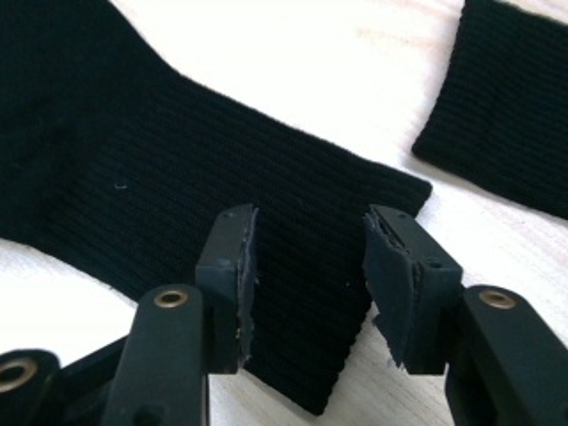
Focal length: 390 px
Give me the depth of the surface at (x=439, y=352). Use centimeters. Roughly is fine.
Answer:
7 cm
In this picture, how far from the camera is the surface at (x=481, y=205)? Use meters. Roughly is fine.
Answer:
0.13 m
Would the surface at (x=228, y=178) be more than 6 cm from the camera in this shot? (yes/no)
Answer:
Yes
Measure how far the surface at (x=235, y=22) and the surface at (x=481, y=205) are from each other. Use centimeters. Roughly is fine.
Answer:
11 cm
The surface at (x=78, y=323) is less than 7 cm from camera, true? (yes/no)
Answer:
No
